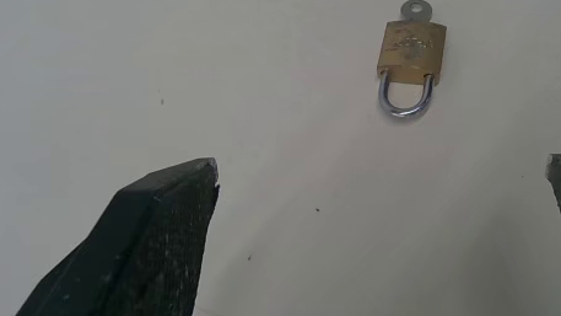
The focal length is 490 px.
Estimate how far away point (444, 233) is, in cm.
14.9
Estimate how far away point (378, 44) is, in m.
0.19
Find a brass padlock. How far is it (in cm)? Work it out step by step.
Location: (411, 52)
Edge pixels: (381, 52), (441, 64)
Size in pixels = sqrt((441 - 381)^2 + (64 - 52)^2) = 61 px
Real size: about 2.2 cm
Distance from the camera = focal length * real size / size in pixels = 490 * 2.2 / 61 = 17.7 cm
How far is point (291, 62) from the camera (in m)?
0.20
